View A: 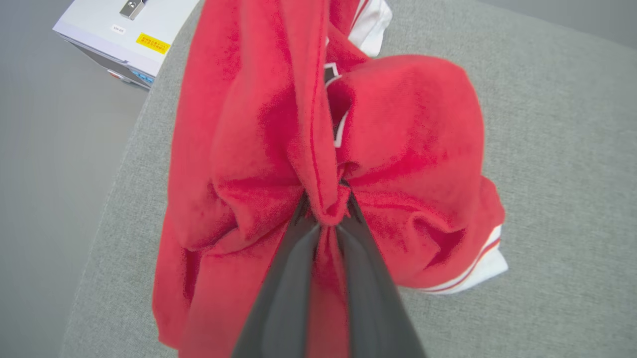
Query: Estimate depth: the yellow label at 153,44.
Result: About 421 millimeters.
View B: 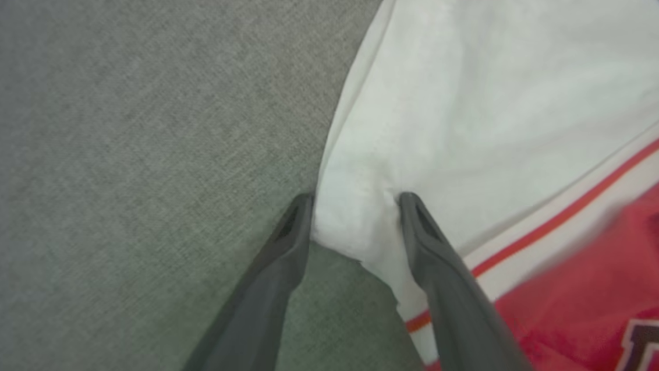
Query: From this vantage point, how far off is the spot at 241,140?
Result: About 93 millimeters.
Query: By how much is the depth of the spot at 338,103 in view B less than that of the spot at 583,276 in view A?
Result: 56 millimeters.
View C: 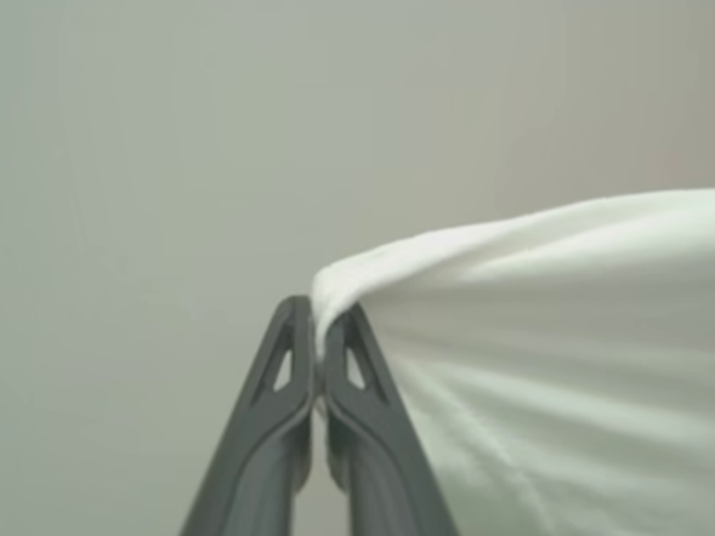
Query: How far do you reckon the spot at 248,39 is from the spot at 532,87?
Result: About 152 millimeters.
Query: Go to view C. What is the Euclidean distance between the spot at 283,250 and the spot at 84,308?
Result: About 117 millimeters.
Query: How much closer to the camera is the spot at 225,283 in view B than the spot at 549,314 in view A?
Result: 48 millimeters.
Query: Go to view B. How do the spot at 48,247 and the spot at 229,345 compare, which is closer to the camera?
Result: The spot at 229,345.
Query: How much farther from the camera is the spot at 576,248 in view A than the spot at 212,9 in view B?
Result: 59 millimeters.
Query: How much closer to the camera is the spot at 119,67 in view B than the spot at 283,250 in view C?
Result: 227 millimeters.
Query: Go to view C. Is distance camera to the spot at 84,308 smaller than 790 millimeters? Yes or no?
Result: Yes.
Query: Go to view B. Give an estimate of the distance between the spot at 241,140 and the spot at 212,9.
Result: About 44 millimeters.
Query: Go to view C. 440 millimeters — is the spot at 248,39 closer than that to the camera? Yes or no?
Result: Yes.
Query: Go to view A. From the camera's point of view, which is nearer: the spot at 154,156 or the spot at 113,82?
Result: The spot at 154,156.
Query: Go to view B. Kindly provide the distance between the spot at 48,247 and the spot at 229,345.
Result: About 85 millimeters.
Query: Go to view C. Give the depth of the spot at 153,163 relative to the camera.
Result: About 293 millimeters.
